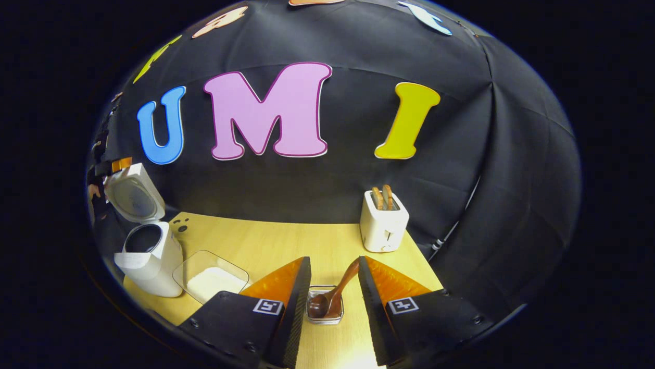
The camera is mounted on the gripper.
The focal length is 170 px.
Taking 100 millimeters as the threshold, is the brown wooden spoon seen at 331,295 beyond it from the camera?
yes
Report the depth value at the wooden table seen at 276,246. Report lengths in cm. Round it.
50 centimeters
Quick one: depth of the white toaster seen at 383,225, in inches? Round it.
17 inches
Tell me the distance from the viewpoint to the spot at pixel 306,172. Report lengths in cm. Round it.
50 centimeters
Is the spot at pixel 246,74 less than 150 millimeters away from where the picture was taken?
no
